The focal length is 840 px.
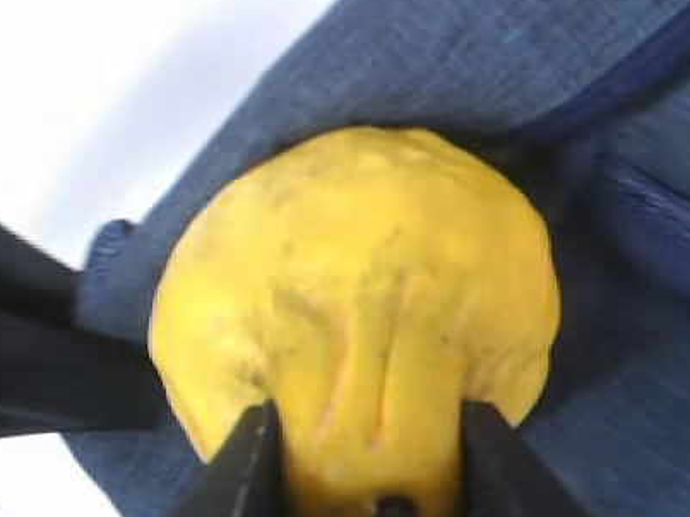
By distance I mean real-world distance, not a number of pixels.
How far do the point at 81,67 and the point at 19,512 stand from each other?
246 millimetres

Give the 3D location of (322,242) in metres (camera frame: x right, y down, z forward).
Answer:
(-0.003, -0.002, 0.118)

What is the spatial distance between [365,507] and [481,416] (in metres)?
0.021

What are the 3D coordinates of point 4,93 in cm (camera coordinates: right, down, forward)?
(-20.1, -9.7, 51.1)

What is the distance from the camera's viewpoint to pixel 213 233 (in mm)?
129

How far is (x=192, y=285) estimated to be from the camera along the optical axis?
0.414 ft

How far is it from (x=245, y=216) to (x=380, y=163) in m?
0.022

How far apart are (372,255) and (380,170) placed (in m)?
0.016

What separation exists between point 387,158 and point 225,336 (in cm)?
3.6

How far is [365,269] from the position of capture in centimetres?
11.4

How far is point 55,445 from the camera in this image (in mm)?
450

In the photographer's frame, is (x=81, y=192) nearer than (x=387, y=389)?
No

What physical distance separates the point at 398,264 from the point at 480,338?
1.6cm

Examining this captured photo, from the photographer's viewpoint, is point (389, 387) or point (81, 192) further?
point (81, 192)

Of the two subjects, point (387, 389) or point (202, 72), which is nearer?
point (387, 389)

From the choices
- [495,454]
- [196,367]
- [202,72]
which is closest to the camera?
[495,454]

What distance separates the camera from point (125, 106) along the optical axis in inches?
18.27

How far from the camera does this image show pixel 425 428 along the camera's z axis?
0.102 metres

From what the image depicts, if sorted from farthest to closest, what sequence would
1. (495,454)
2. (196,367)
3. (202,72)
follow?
(202,72)
(196,367)
(495,454)

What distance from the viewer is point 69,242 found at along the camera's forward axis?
18.21 inches

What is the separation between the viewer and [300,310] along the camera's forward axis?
11.4 cm

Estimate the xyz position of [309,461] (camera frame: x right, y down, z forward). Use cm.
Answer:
(-0.4, 2.5, 10.2)

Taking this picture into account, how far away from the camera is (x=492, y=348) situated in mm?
118
